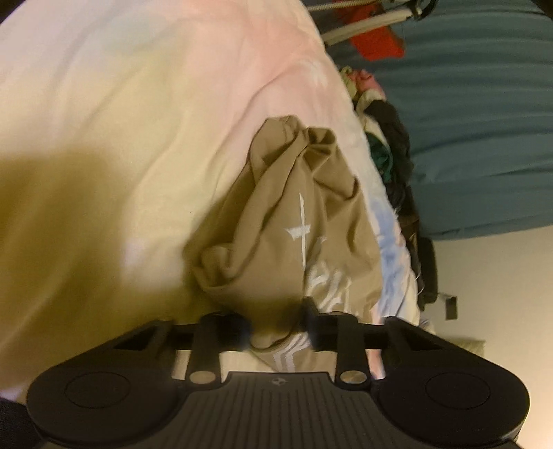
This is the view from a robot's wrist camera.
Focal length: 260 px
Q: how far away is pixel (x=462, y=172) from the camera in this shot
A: approx. 133.9 centimetres
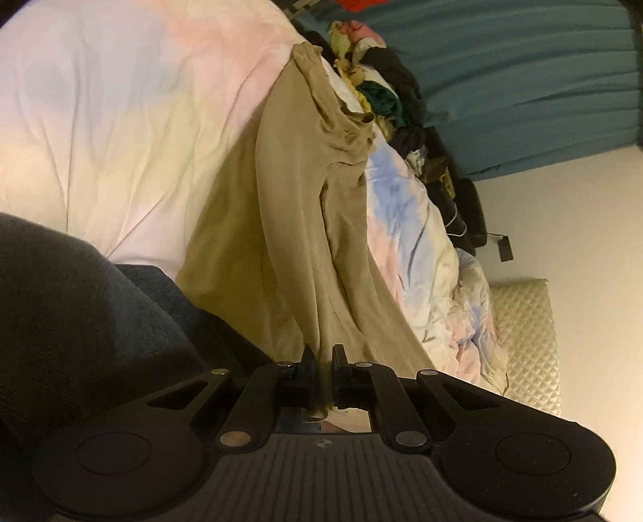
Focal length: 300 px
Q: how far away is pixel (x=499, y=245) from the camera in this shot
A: approx. 175.7 centimetres
